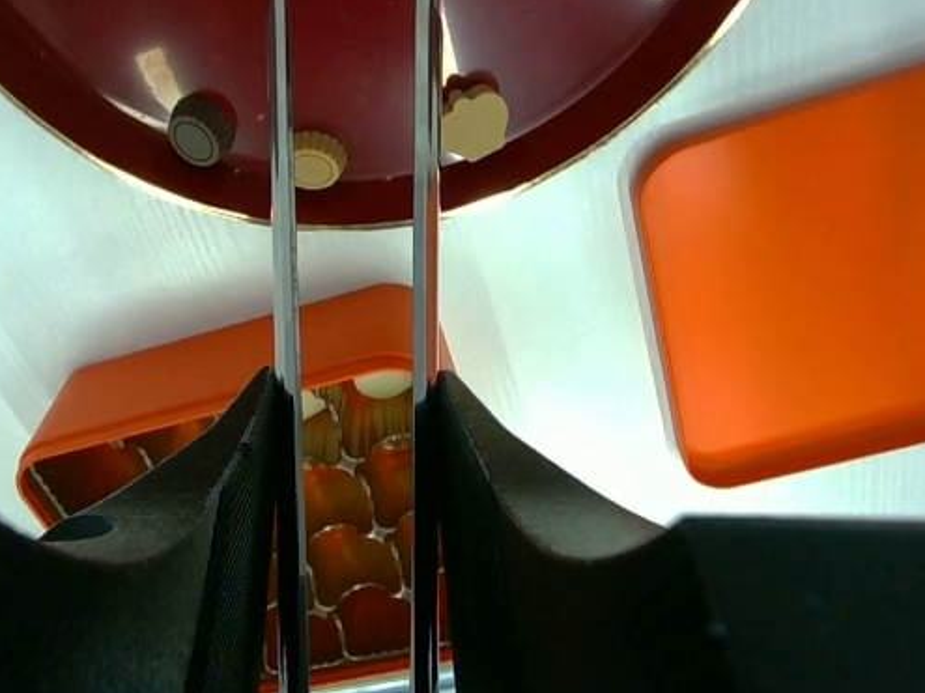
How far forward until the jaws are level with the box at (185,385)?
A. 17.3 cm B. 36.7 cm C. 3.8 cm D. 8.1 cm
D

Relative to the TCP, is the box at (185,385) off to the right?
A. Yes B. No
B

